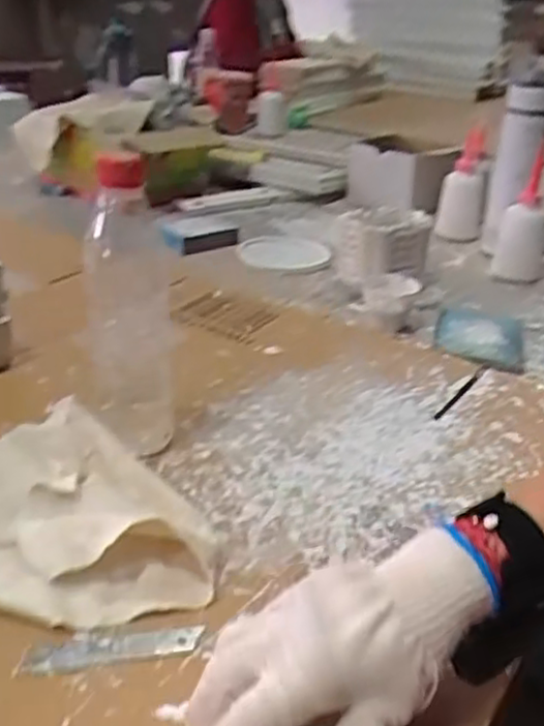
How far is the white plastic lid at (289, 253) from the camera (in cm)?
106.3
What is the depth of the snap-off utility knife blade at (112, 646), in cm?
42.1
